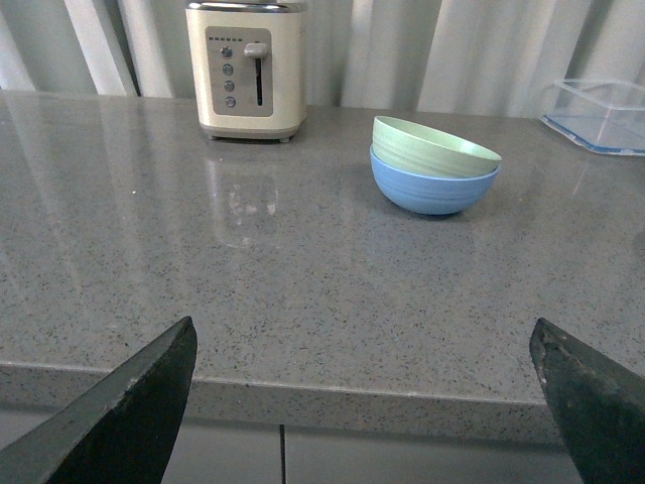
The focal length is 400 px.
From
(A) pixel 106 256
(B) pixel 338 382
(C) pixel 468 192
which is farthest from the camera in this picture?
(C) pixel 468 192

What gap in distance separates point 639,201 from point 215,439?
1.759 ft

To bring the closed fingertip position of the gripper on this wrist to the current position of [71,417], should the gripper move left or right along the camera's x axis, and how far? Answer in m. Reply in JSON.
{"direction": "left", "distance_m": 0.050}

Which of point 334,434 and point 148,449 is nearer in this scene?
point 148,449

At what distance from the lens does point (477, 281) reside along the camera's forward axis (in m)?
0.330

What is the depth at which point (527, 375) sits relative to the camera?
0.821 ft

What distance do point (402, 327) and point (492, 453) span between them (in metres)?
0.095

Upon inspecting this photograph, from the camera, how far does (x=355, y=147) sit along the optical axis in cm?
59.7

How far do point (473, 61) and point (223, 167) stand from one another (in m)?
0.542

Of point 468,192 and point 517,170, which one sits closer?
point 468,192

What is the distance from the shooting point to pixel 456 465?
0.261m

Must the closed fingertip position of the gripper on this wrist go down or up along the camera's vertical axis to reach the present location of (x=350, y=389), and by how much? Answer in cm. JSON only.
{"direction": "down", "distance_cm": 6.3}

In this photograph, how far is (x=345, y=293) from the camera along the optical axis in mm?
310

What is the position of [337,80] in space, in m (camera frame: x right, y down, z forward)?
(0.029, -0.334, 0.797)

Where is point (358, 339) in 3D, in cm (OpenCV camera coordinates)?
(2.4, 6.1, 27.1)

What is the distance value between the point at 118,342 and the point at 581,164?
63.5 cm

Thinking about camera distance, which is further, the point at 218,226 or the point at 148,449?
the point at 218,226

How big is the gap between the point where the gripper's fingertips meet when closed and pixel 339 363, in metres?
0.160

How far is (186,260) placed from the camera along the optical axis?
1.115 feet

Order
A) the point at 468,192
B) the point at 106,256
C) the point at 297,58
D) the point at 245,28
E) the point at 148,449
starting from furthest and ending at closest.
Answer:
the point at 297,58, the point at 245,28, the point at 468,192, the point at 106,256, the point at 148,449

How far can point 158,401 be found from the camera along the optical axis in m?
0.080

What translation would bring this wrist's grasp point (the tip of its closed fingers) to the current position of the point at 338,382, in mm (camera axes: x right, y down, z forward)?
(1, 60, 140)

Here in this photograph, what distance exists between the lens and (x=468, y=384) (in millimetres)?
243

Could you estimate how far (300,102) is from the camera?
1.923 feet

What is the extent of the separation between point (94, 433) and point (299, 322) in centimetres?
22.1

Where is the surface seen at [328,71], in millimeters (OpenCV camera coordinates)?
(11, -348, 789)

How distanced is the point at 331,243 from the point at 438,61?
552mm
